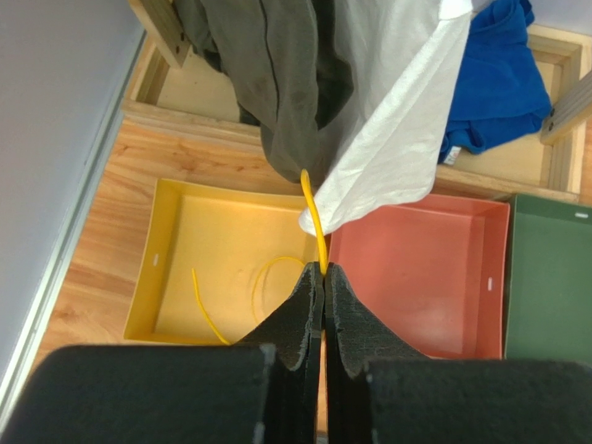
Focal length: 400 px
What's the range from the camera to the spot at pixel <263, 61>?
around 24.6 centimeters
Give the depth of the spot at pixel <547, 25> relative to the camera.
around 49.3 centimeters
Estimate how far from the lens the spot at pixel <227, 216> is.
around 52.3 centimeters
From the camera's point of view, is the spot at pixel <570, 353> more than 30 centimeters away? Reply YES or NO.
YES
Identify the one closer to the camera: the spot at pixel <427, 70> or the spot at pixel <293, 168>.
the spot at pixel <427, 70>
Quick one: depth of the spot at pixel <226, 275>?
around 50.7 centimeters
